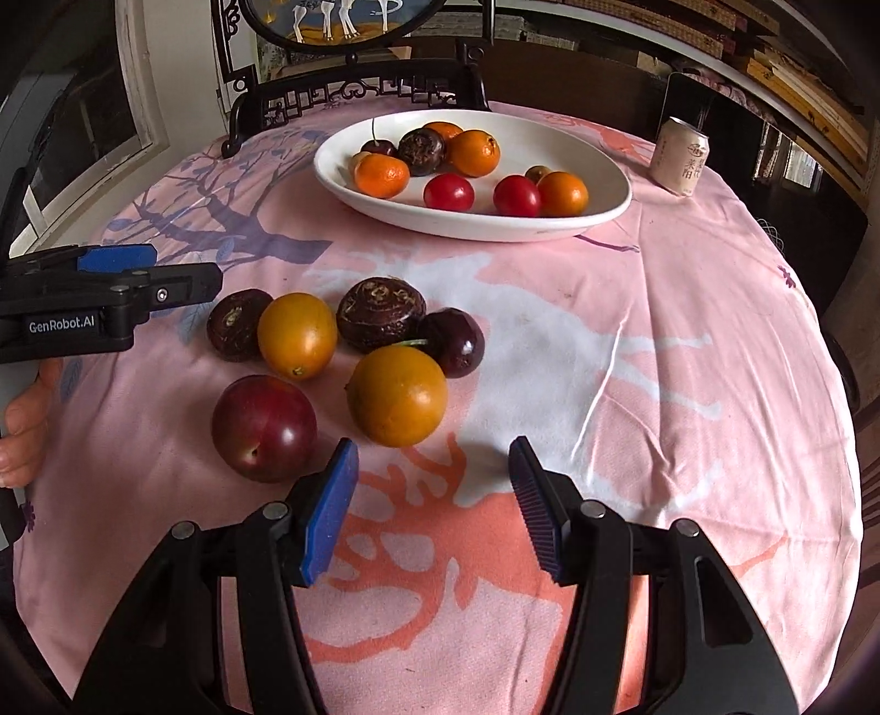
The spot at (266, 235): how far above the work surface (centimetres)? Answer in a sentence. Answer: Relative to the work surface, the height of the spot at (266, 235) is 0.0 cm.
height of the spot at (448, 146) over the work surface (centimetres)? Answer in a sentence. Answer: Measured up from the work surface, the spot at (448, 146) is at 3.0 cm.
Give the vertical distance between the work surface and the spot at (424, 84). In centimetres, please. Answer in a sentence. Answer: Relative to the work surface, the height of the spot at (424, 84) is 4.5 cm.
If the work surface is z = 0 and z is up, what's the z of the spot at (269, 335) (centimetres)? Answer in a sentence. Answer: Relative to the work surface, the height of the spot at (269, 335) is 2.7 cm.
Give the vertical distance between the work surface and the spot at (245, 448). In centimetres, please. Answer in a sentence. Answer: Relative to the work surface, the height of the spot at (245, 448) is 2.8 cm.
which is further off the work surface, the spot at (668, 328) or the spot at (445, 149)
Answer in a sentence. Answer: The one that's higher is the spot at (445, 149).
